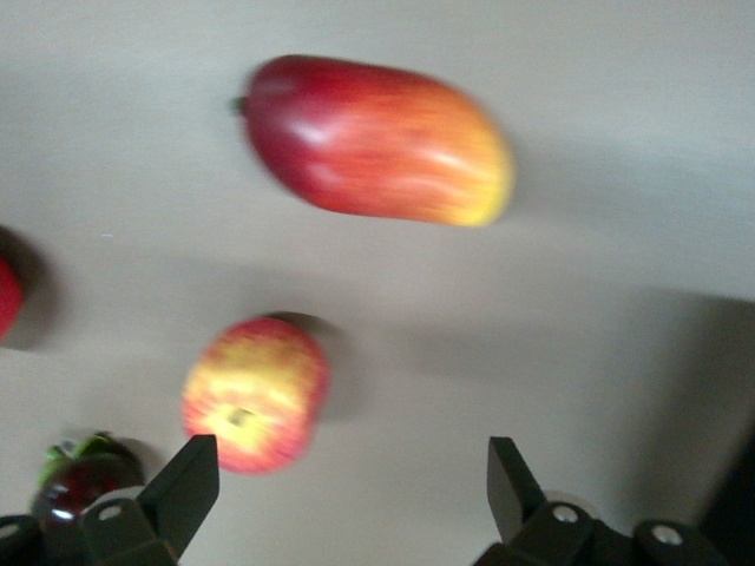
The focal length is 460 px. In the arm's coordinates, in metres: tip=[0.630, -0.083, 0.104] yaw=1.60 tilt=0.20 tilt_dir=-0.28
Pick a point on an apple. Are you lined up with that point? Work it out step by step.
Apple: pixel (254, 393)
Spot straight below the gripper: (374, 344)
Offset right in the image ≈ -0.051 m
Offset up in the image ≈ 0.001 m
Image right, in the arm's axes = (cos(yaw), sin(yaw)) = (cos(1.60), sin(1.60)) = (-0.029, 1.000)
Image up, in the arm's axes = (-sin(yaw), cos(yaw)) = (-1.000, -0.029)
Move = offset right × image right + offset up × image up = -0.051 × (-0.029, 1.000) + 0.001 × (-1.000, -0.029) = (0.000, -0.051) m
Target = tip + move = (0.630, -0.083) + (0.000, -0.051) = (0.630, -0.134) m
Distance to move = √(0.000² + (-0.051)²) = 0.051 m
Lined up (within 0.02 m)? 0.051 ≥ 0.02, so no
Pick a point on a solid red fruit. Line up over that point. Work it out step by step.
Solid red fruit: pixel (6, 296)
Spot straight below the gripper: (374, 344)
Offset right in the image ≈ -0.198 m
Offset up in the image ≈ 0.036 m
Image right, in the arm's axes = (cos(yaw), sin(yaw)) = (cos(1.60), sin(1.60)) = (-0.029, 1.000)
Image up, in the arm's axes = (-sin(yaw), cos(yaw)) = (-1.000, -0.029)
Move = offset right × image right + offset up × image up = -0.198 × (-0.029, 1.000) + 0.036 × (-1.000, -0.029) = (-0.030, -0.199) m
Target = tip + move = (0.630, -0.083) + (-0.030, -0.199) = (0.600, -0.282) m
Distance to move = √((-0.030)² + (-0.199)²) = 0.201 m
Lined up before moving (within 0.02 m)? 0.201 ≥ 0.02, so no
